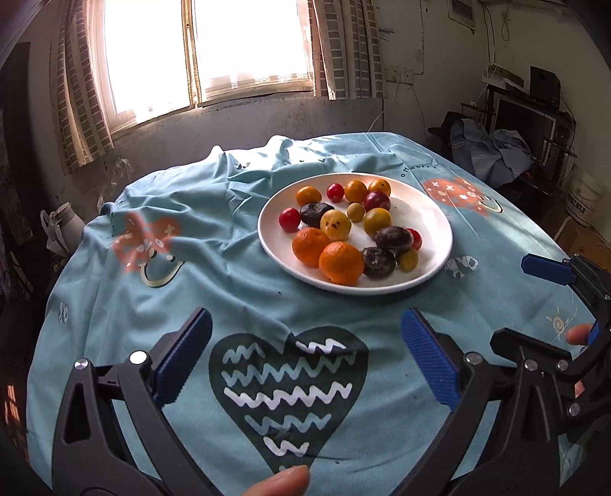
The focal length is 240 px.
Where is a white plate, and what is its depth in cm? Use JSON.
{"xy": [412, 209], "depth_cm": 33.8}
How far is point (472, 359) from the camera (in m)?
0.062
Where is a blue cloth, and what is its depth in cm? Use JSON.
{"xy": [372, 416], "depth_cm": 14.5}
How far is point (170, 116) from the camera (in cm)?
83.5
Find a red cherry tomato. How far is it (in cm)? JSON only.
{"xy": [289, 219], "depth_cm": 30.9}
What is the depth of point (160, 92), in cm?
74.4
